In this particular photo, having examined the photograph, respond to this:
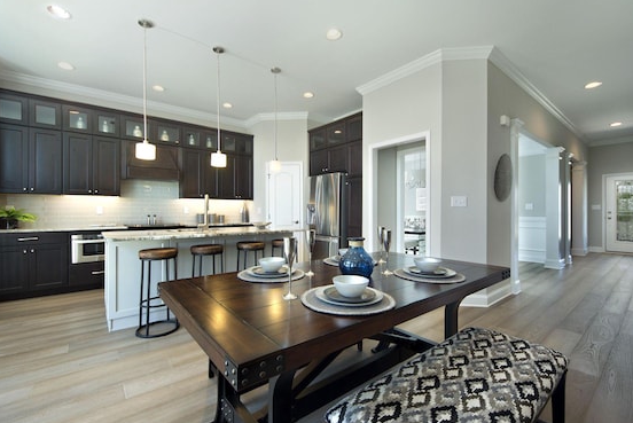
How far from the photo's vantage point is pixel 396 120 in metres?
3.88

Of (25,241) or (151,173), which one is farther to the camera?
(151,173)

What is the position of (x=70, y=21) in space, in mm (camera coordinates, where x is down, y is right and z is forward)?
(-1856, -2405, 2773)

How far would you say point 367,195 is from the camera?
428cm

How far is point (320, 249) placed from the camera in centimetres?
507

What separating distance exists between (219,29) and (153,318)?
297 centimetres

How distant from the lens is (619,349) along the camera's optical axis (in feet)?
7.91

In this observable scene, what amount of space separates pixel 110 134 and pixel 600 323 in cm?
647

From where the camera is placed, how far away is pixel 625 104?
513 cm

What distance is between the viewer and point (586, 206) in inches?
293

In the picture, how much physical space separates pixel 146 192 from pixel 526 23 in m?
5.57

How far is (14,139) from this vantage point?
3.64 metres

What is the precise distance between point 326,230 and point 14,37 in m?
4.51

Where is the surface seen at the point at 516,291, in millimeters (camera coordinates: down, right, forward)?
(1074, 2665, 3973)

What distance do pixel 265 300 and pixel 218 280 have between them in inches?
18.1

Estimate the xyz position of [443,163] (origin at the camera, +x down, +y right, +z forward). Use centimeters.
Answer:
(-56, 147, 344)

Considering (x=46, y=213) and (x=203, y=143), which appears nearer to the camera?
(x=46, y=213)

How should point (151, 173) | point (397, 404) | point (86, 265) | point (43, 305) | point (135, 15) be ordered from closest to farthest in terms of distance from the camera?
point (397, 404)
point (135, 15)
point (43, 305)
point (86, 265)
point (151, 173)

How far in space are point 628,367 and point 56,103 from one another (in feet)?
21.7

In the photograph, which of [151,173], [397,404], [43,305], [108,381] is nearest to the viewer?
[397,404]

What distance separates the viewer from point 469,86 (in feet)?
11.1

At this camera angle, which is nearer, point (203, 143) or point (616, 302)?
point (616, 302)

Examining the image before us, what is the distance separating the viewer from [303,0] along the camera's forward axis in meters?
2.53
